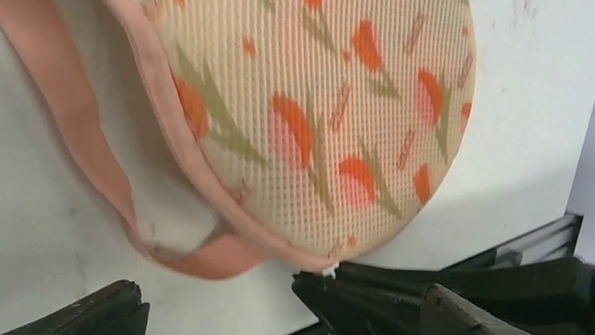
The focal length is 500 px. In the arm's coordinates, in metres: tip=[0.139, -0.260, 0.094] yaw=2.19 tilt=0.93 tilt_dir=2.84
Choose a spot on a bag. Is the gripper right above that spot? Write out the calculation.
Bag: at (304, 52)
Going straight down, the gripper lands at: (136, 223)
Gap right in the picture ≈ 0.057 m
Gap up in the picture ≈ 0.066 m
Picture right, in the arm's axes = (cos(yaw), sin(yaw)) = (cos(2.19), sin(2.19)) = (-0.580, 0.814)
Picture up, in the arm's axes = (-sin(yaw), cos(yaw)) = (-0.814, -0.580)
Move = gap right * picture right + gap up * picture up = 0.057 * (-0.580, 0.814) + 0.066 * (-0.814, -0.580) = (-0.087, 0.008) m
Target = tip + move = (0.139, -0.260) + (-0.087, 0.008) = (0.052, -0.252) m
Distance to move = sqrt((-0.087)^2 + 0.008^2) = 0.087 m
Lined up (within 0.02 m)? 0.087 >= 0.02, so no
